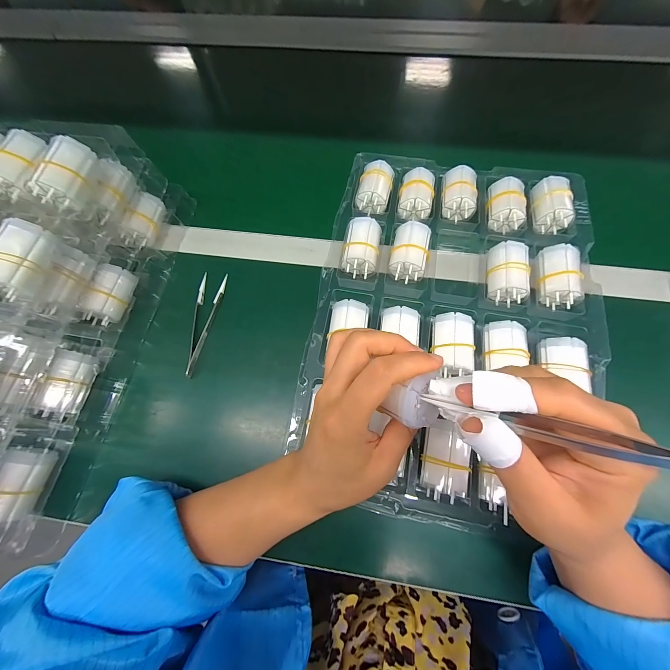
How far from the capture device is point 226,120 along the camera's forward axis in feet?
3.451

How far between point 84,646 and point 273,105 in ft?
4.338

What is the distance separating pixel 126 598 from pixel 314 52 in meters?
1.387

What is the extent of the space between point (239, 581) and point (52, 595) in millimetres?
113

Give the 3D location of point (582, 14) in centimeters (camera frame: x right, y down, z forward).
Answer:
(94.5, -122.4, 110.9)

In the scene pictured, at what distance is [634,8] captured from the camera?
1186 millimetres

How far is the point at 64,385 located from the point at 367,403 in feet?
1.017

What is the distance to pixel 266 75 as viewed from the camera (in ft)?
3.164

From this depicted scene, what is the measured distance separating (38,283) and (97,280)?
6.0 cm

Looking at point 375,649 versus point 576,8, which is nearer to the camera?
point 375,649

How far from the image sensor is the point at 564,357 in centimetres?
27.3

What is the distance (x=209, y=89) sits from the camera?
1.001 meters

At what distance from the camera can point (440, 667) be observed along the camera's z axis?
206 mm

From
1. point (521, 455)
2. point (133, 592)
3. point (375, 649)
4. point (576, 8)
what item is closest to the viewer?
point (521, 455)

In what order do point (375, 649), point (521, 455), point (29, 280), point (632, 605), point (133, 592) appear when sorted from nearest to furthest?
point (521, 455), point (632, 605), point (133, 592), point (375, 649), point (29, 280)

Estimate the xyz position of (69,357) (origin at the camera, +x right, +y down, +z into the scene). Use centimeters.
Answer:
(-25.9, 2.2, 28.3)

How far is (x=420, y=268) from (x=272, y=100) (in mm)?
1092

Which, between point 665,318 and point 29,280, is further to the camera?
point 665,318

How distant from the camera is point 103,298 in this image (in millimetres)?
306

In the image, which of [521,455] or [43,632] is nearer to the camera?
[521,455]

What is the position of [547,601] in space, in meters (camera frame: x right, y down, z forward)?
(0.138, 0.173, 0.189)

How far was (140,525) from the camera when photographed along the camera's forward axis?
0.202m

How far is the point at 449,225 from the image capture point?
1.181ft
